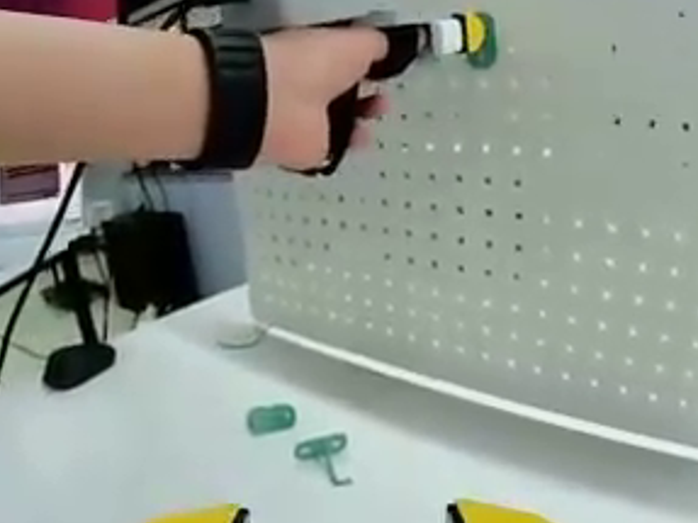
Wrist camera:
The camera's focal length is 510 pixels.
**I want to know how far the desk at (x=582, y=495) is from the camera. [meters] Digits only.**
0.322

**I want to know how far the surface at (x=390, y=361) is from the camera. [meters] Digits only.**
0.520

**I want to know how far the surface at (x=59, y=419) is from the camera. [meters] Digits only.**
0.458

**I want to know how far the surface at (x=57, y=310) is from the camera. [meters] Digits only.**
2.839

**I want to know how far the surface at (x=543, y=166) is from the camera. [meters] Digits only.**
0.363

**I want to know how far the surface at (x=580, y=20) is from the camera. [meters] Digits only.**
0.308

